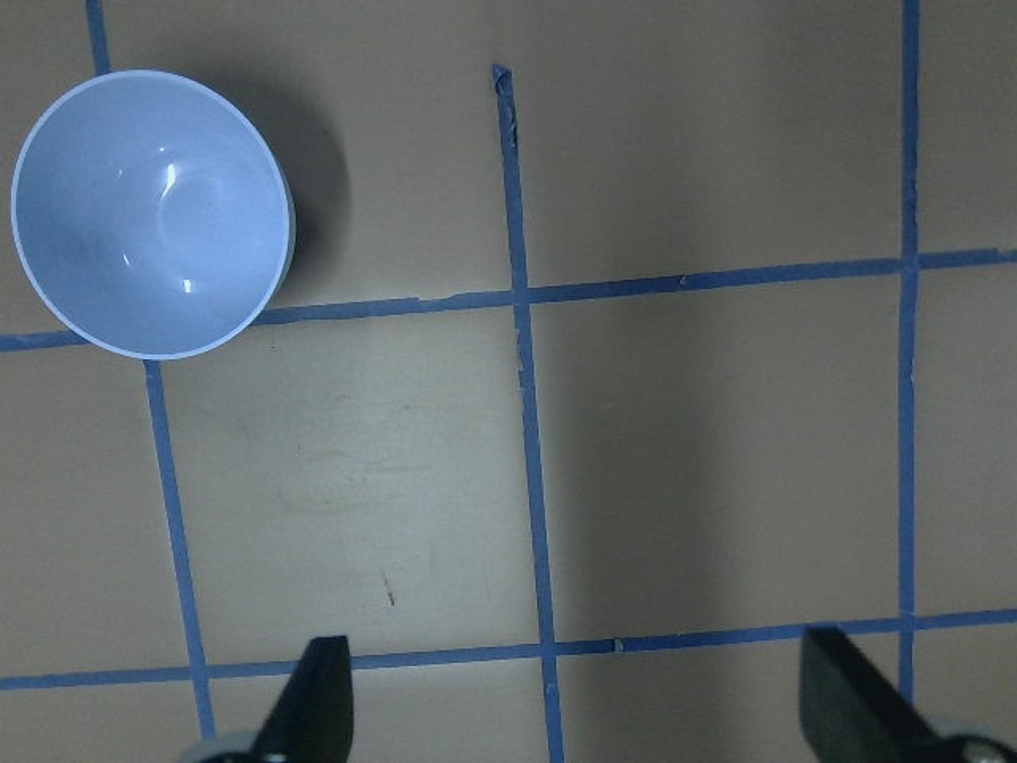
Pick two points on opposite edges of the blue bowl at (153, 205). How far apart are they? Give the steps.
True size ~ 15.0 cm
Edge pixels: (68, 92), (231, 337)
Size in pixels = sqrt((231 - 68)**2 + (337 - 92)**2) = 294 px
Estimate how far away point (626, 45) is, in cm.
43.9
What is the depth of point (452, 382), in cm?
47.4
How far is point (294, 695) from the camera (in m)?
0.122
